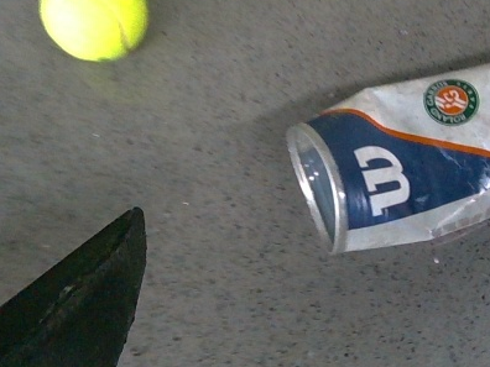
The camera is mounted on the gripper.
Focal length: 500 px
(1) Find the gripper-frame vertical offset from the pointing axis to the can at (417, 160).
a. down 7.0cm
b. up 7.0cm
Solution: a
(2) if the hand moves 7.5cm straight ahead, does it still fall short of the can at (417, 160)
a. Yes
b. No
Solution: a
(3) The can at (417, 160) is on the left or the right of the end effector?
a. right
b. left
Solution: a
